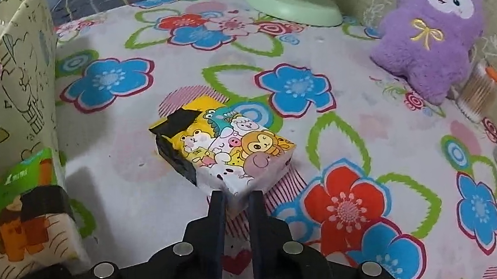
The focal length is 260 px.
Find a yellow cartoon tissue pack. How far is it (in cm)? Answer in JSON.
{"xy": [213, 145], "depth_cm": 13.3}
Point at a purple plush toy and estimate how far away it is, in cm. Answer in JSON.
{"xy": [429, 35], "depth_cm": 22.1}
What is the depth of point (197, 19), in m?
0.324
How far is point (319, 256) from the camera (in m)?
0.073
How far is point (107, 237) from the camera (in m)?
0.120
